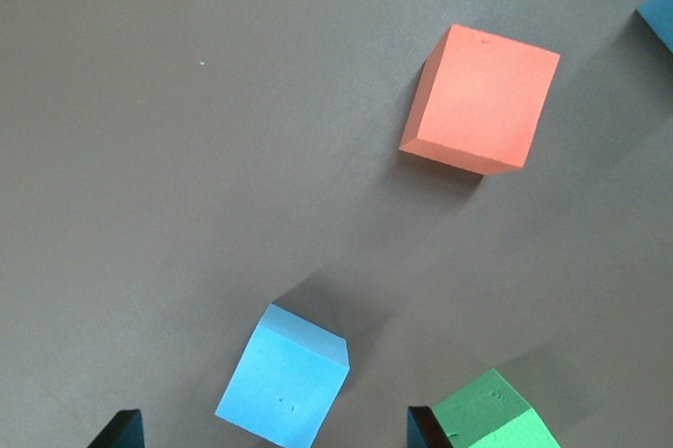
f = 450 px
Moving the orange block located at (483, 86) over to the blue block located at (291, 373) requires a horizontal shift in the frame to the left.
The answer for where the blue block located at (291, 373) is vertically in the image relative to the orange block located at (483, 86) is down.
